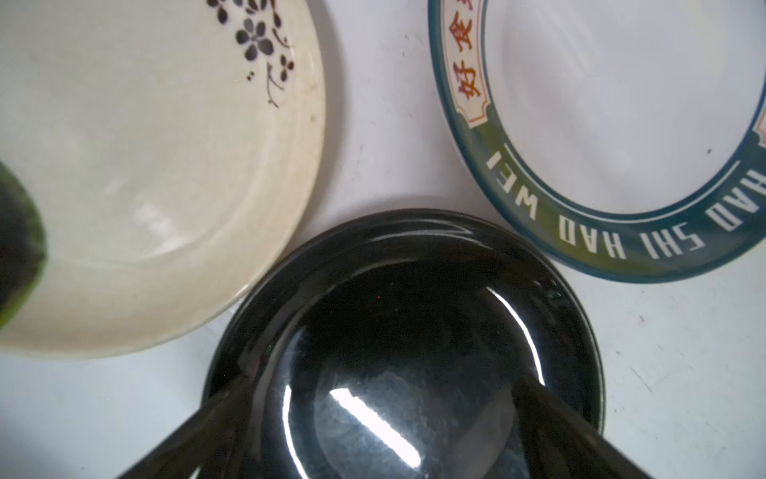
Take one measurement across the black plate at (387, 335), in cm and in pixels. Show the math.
True size ≈ 13.9 cm
Edge pixels: (220, 344), (595, 344)
Size in pixels = 595 - 220 = 375 px
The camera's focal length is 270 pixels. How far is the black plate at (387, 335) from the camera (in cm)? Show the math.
Depth = focal length × true size / size in pixels = 270 × 13.9 / 375 = 10.0 cm
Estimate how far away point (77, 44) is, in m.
0.086
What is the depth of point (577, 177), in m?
0.113
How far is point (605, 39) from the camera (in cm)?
11.1
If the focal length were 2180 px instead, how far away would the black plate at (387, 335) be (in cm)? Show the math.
Depth = focal length × true size / size in pixels = 2180 × 13.9 / 375 = 80.8 cm
